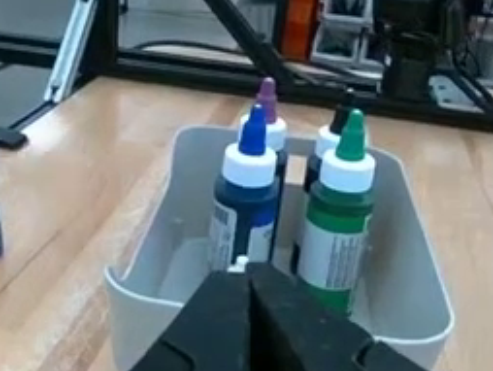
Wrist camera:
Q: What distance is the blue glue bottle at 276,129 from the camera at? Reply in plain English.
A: Close to 359 millimeters.
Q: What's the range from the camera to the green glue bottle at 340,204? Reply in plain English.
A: Estimated at 322 millimeters.
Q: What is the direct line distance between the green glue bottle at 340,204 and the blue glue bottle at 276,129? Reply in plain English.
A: Around 62 millimeters.
